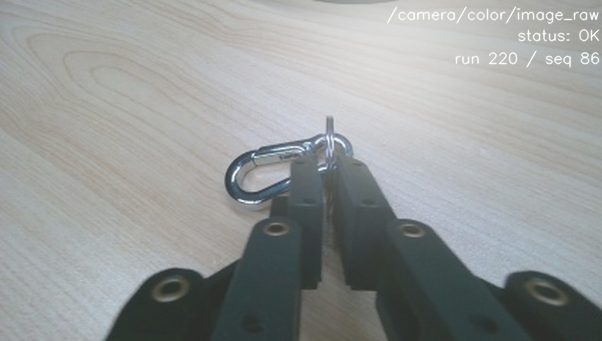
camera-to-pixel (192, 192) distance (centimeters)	11.8
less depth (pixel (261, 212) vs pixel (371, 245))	pixel (371, 245)
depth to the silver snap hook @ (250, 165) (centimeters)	12.0
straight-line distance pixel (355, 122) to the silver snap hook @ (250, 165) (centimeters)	4.6
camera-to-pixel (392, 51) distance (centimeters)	14.3
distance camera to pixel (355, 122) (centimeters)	12.7
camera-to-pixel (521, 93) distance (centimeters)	12.8
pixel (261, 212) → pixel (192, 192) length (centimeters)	3.0
